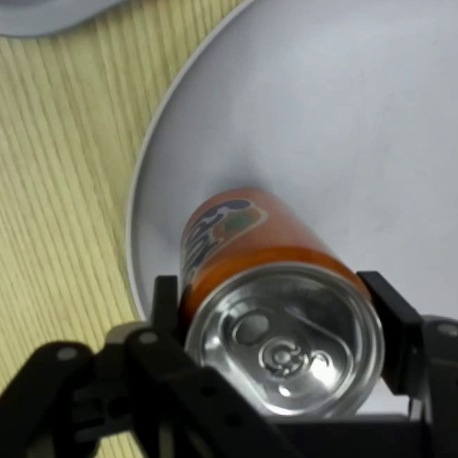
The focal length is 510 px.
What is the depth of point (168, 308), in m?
0.15
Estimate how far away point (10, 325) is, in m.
0.28
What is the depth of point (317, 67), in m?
0.23
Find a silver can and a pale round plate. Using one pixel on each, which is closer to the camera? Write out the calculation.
Silver can: at (285, 325), depth ≈ 14.0 cm
Pale round plate: at (417, 113), depth ≈ 23.5 cm
Comparison: 14.0 < 23.5
Closer: silver can
